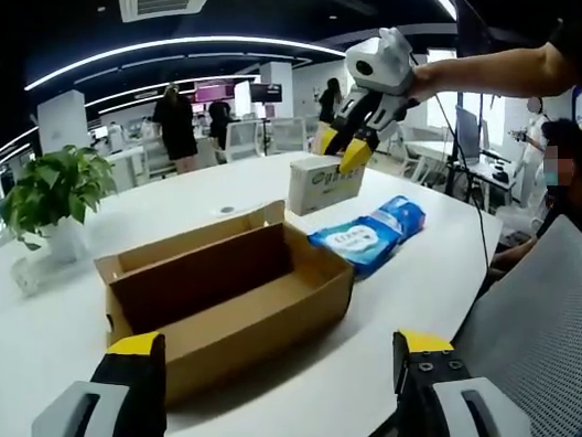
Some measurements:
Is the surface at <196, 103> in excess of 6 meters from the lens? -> No
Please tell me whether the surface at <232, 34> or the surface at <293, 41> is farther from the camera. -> surface at <293, 41>
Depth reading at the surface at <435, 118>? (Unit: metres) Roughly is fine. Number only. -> 4.0
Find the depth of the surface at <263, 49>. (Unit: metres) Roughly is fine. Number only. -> 4.7
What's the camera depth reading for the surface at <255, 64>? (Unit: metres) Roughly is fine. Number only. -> 5.9
